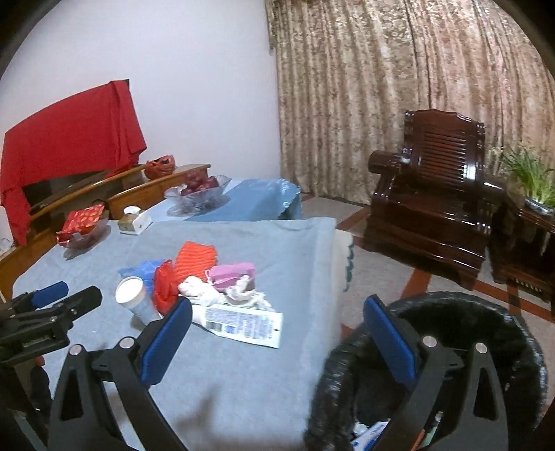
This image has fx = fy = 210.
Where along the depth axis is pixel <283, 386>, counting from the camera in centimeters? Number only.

18.1

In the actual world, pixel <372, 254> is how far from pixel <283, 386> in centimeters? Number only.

122.0

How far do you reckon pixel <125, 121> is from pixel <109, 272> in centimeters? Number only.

115.6

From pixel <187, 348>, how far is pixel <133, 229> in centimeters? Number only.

53.3

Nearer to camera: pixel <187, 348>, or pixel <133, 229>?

pixel <187, 348>

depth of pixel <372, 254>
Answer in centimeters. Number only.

124.8

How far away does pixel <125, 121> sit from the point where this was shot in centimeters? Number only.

96.8

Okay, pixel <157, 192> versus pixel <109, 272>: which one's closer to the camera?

pixel <109, 272>

